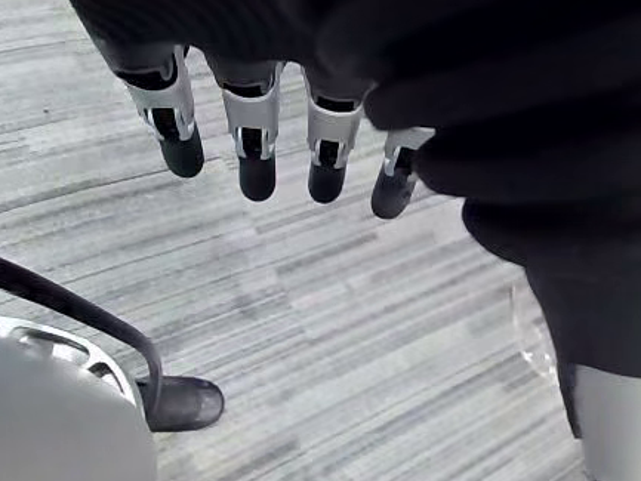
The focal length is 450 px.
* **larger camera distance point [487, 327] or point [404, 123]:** point [487, 327]
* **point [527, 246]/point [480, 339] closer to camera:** point [527, 246]
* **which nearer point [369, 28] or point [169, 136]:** point [369, 28]
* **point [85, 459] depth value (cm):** 15.4
